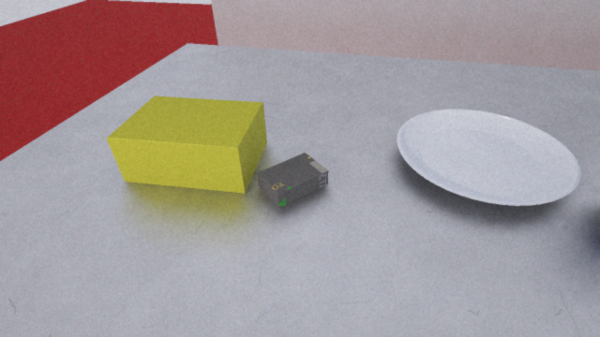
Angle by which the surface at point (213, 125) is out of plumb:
90°
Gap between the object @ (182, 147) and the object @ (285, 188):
1.0 centimeters
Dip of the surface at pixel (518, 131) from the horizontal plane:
25°
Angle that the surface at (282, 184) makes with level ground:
1°
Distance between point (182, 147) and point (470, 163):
27.4 centimeters
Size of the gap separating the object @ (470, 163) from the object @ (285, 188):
7.6 centimeters
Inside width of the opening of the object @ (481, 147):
15.9 centimeters
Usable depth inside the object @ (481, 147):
1.2 centimeters
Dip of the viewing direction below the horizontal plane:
37°
